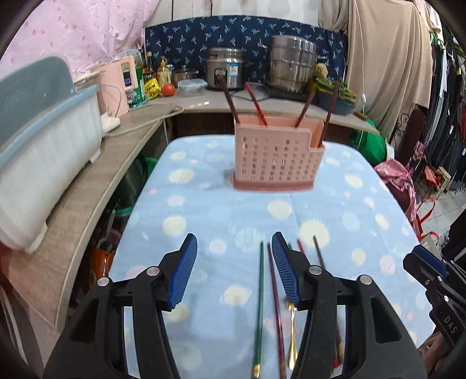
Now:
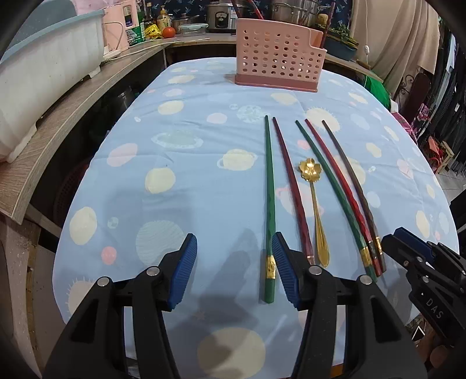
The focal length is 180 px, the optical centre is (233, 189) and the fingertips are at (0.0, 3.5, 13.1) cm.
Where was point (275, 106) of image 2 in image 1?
[271, 224]
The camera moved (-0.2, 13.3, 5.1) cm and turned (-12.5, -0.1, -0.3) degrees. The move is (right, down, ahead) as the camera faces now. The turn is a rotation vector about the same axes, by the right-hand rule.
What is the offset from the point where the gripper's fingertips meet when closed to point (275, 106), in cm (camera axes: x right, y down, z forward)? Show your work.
In image 1: (271, 224)
Lens distortion: too large to triangulate
Depth by eye ≈ 27.2 cm
Right of the camera ≈ 7.1 cm
Down from the camera ≈ -13.8 cm
Offset = (right, down, depth) - fingertips = (7.1, -13.8, 27.2) - (0.0, 3.5, 13.1) = (7.1, -17.3, 14.1) cm
Would closing now pinch that exact spot? no
